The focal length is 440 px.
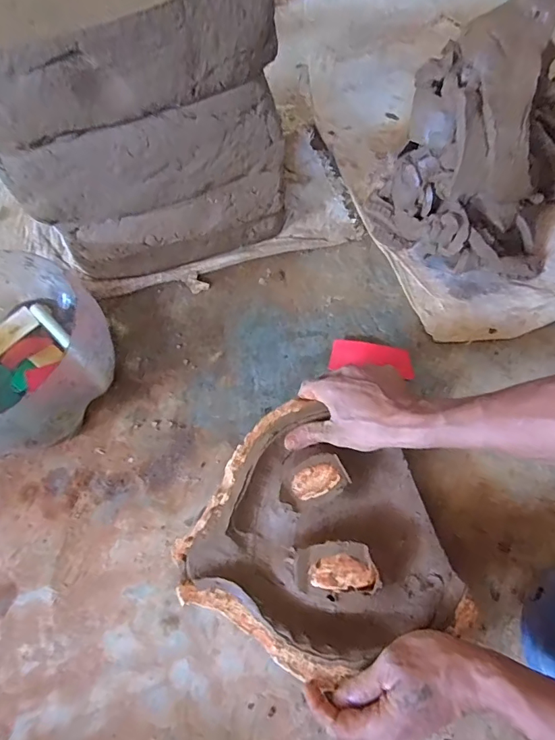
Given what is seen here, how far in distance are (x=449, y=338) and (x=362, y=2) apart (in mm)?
857

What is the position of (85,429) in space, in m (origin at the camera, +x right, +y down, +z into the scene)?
(-0.242, 0.076, 0.581)

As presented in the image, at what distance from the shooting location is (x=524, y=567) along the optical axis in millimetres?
446

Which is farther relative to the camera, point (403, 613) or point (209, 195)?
point (209, 195)

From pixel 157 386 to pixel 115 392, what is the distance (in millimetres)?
55

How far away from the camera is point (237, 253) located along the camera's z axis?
67.2 centimetres

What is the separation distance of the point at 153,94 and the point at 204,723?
605 mm

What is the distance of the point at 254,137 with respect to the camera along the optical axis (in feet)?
1.692

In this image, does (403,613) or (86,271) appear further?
(86,271)

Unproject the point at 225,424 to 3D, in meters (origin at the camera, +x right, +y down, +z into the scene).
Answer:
(-0.063, 0.070, 0.564)

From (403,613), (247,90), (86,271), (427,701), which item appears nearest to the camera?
(427,701)

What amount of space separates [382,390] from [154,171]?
0.348 metres

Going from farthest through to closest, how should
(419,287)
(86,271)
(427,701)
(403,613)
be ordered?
(86,271) > (419,287) > (403,613) > (427,701)

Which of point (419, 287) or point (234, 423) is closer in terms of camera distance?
point (234, 423)

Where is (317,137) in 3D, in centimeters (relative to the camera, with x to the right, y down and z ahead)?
(7.2, -39.6, 75.9)

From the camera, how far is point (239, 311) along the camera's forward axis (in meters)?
0.638

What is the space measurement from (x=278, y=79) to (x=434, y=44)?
313mm

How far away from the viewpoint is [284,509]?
18.20 inches

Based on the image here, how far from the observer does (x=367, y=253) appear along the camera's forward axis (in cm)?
66.3

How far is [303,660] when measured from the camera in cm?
39.4

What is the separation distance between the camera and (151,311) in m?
0.662

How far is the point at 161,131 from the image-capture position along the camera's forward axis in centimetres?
47.4

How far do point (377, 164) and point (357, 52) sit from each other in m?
0.343
